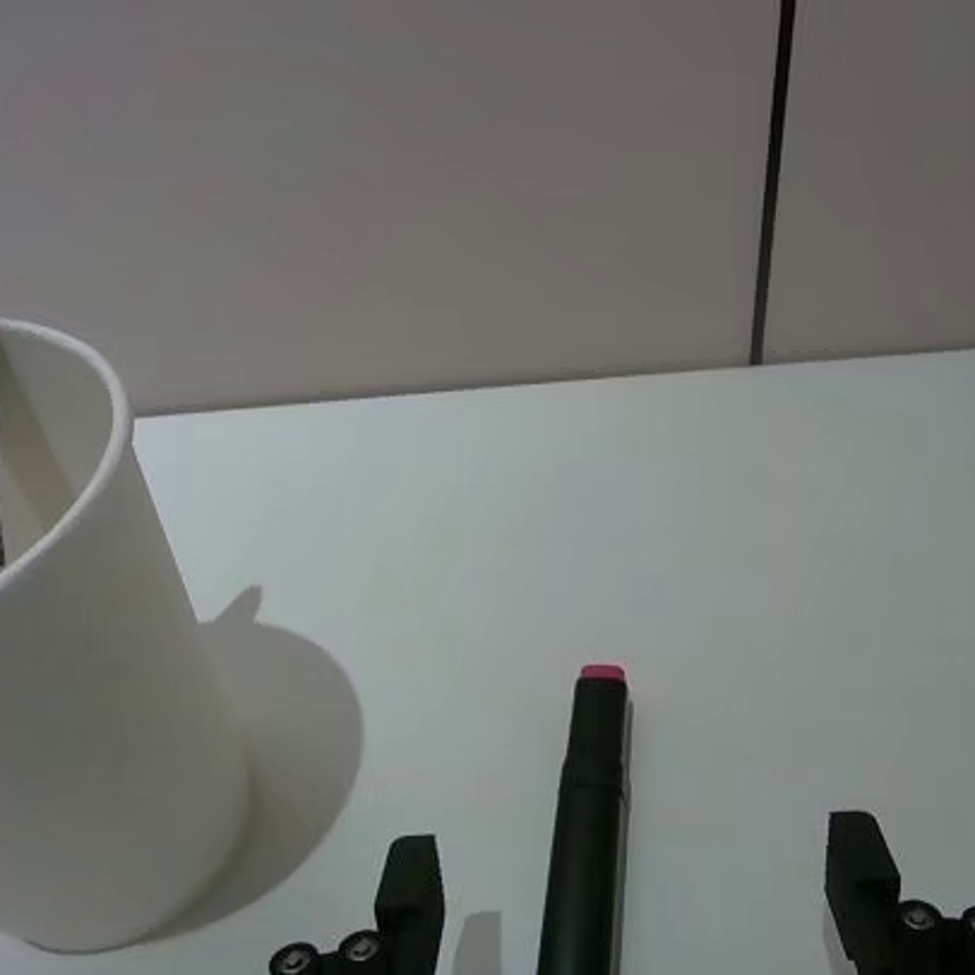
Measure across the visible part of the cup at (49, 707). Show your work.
Physical size: about 13.1 cm
Opposite edges: (49, 330), (49, 947)
Apparent size = 947 - 330 = 617 px
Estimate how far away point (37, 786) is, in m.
0.161
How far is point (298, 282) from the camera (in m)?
0.313
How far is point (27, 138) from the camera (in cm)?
27.1
